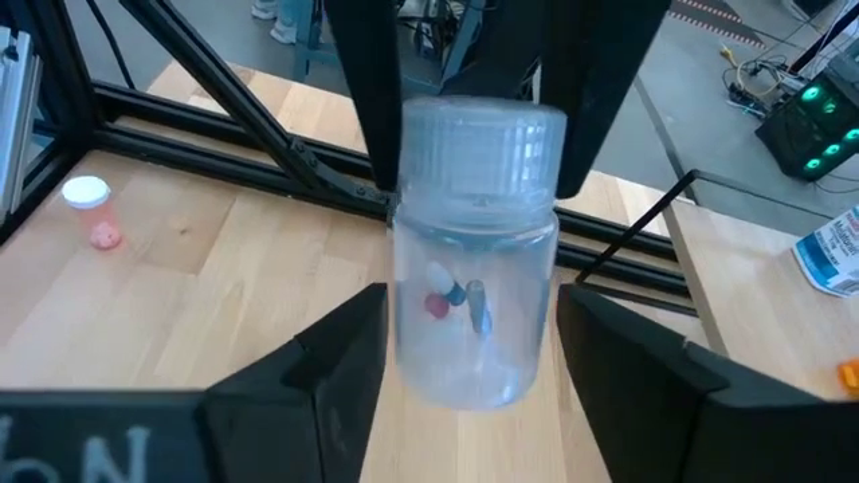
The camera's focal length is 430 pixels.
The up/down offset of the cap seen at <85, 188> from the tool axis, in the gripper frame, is 2.1 cm down.
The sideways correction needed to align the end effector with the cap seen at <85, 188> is 26.5 cm to the left.
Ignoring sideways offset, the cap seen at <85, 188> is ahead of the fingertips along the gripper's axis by 21.1 cm.
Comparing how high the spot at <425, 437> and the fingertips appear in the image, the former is lower.
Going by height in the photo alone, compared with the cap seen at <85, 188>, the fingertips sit lower.
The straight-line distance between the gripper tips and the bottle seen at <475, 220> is 4.0 cm.
